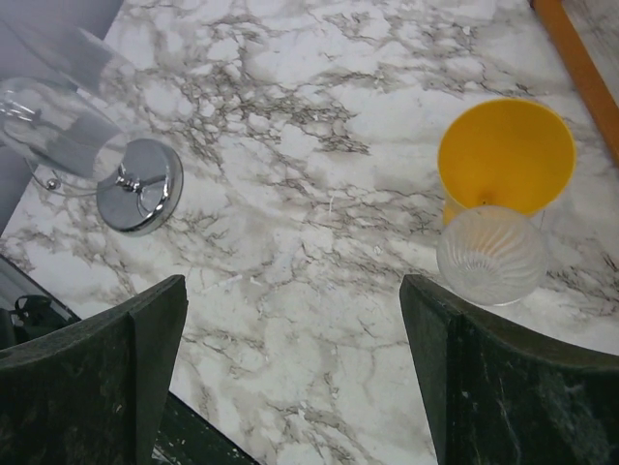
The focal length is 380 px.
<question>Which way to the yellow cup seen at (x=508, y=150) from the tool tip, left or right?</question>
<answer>right</answer>
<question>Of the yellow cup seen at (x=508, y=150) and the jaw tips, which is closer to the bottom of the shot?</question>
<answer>the jaw tips</answer>
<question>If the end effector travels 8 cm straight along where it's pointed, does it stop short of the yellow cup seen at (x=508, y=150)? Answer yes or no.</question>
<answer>yes</answer>
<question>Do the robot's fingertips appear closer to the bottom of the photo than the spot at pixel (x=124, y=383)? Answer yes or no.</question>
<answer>no</answer>
